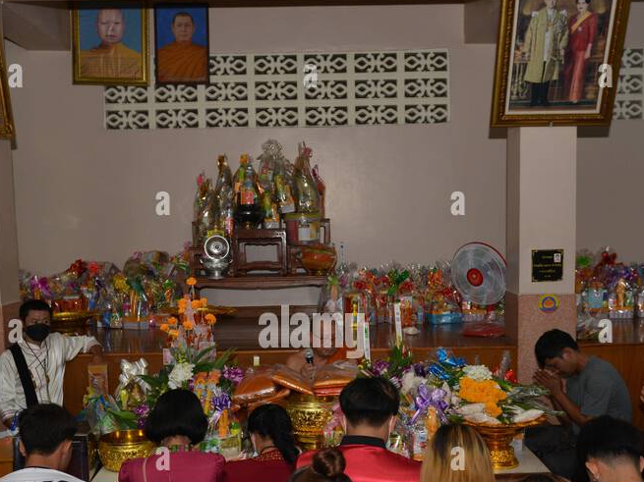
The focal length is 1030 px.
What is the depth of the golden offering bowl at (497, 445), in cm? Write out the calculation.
Endpoints: (472, 427), (523, 427)
Actual size ≈ 25.1 cm
Apparent size = 523 - 472 = 51 px
Distance = focal length * actual size / apparent size = 1030 * 25.1 / 51 = 506.9 cm
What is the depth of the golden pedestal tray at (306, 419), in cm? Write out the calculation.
Endpoints: (305, 394), (305, 451)
Actual size ≈ 28.6 cm
Apparent size = 451 - 394 = 57 px
Distance = focal length * actual size / apparent size = 1030 * 28.6 / 57 = 516.8 cm
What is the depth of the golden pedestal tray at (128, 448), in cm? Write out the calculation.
Endpoints: (96, 449), (152, 449)
Actual size ≈ 27.3 cm
Apparent size = 152 - 96 = 56 px
Distance = focal length * actual size / apparent size = 1030 * 27.3 / 56 = 502.1 cm
